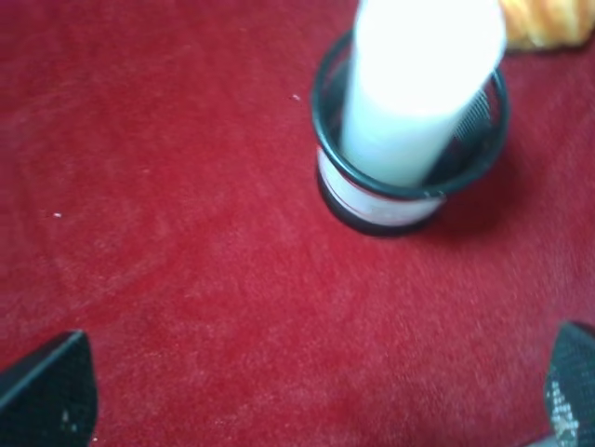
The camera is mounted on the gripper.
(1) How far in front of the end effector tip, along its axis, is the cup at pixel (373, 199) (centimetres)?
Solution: about 14.8 cm
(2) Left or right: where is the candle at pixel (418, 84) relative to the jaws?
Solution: right
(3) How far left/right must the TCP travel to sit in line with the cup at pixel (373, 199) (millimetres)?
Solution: right 31 mm
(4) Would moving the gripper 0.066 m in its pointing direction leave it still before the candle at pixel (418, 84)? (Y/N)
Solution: Y
